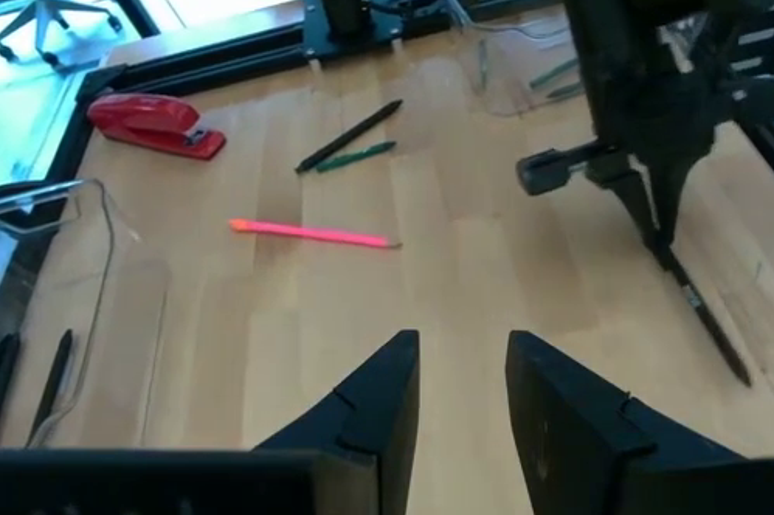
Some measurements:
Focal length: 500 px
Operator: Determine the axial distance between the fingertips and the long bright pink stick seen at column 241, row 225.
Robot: 0.391 m more.
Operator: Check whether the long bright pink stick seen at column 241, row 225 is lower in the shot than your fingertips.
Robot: No.
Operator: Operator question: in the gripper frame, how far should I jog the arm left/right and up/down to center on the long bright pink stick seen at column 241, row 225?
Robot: Move the gripper 0.191 m to the left and 0.074 m down.
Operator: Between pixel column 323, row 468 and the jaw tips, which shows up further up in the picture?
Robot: The jaw tips are further up in the picture.
